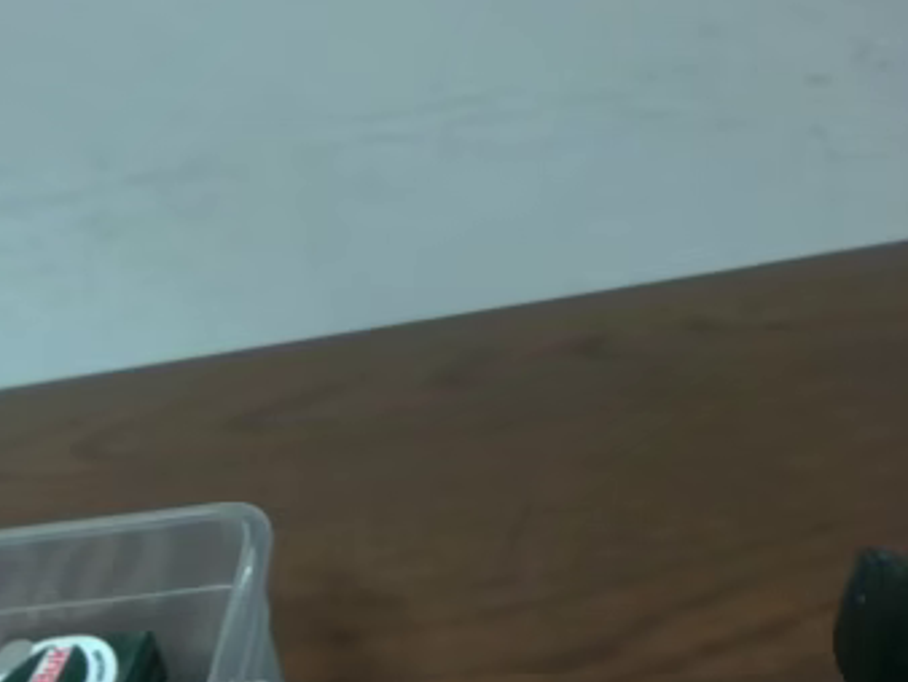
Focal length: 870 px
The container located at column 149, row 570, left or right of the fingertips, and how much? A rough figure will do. About 9 cm left, I think.
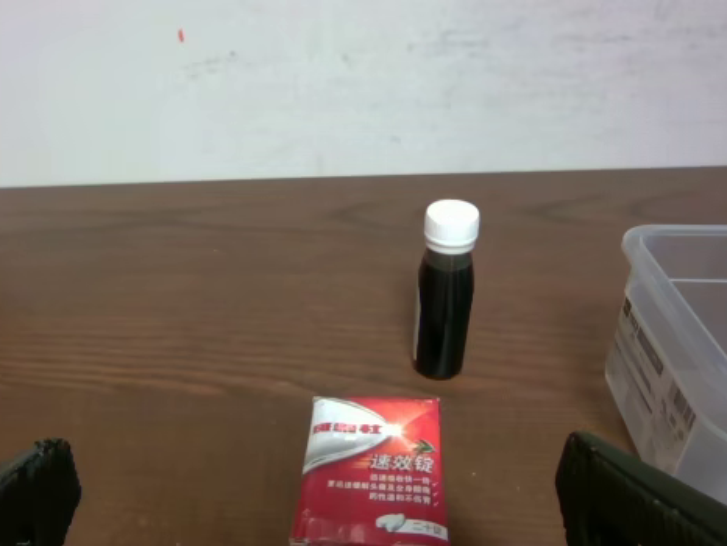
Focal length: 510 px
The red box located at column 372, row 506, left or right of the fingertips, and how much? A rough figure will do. About 3 cm right, I think.
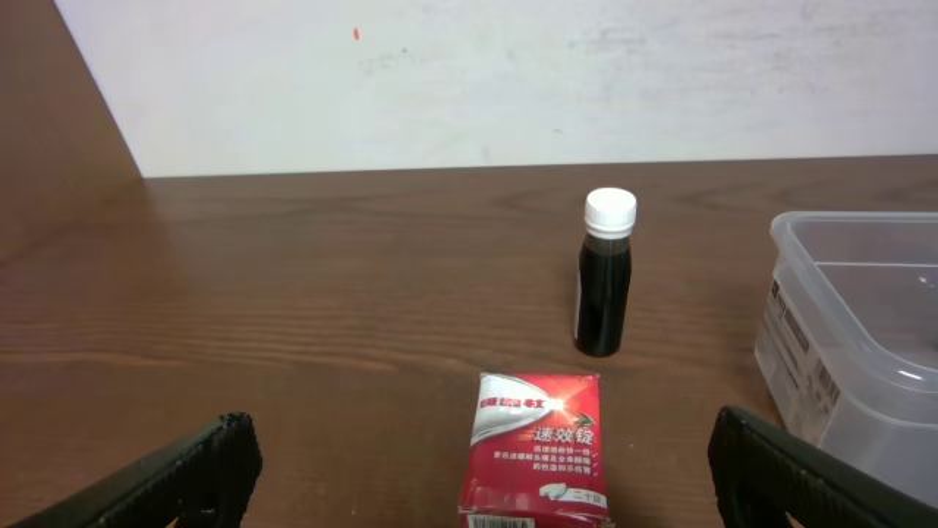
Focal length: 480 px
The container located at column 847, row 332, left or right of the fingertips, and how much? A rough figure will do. About 16 cm right, I think.
